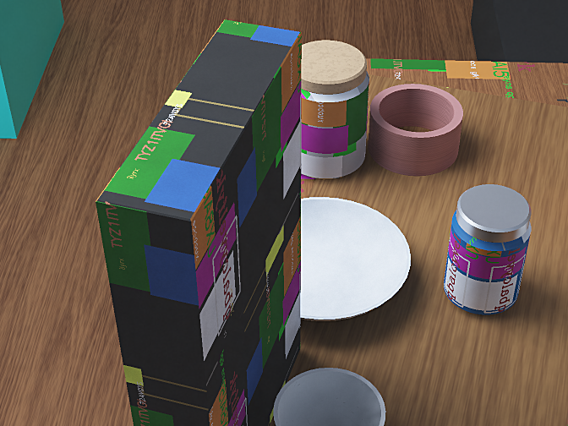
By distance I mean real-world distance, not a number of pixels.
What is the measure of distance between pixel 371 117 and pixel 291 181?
0.336m

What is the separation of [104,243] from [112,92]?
6.899 feet

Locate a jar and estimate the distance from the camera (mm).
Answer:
[487,249], 816 mm

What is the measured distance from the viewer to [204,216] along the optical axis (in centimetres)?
52.9

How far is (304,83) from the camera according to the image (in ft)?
3.095

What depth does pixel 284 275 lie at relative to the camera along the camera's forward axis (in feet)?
2.410

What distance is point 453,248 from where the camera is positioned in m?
0.845

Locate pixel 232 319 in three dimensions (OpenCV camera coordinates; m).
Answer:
(-0.031, 0.065, 0.623)

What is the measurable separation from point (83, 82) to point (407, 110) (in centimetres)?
170.4

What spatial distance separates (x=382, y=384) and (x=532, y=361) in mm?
127

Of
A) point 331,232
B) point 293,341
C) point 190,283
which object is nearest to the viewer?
point 190,283

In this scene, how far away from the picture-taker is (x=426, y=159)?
1.003m

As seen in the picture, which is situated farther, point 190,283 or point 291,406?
point 291,406

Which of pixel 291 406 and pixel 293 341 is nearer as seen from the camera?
pixel 291 406

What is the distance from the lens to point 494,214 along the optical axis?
0.819 metres

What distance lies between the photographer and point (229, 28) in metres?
0.650

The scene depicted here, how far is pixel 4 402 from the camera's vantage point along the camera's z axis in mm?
1849

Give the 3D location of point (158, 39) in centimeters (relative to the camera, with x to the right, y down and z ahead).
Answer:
(-34.2, -47.3, 278.5)
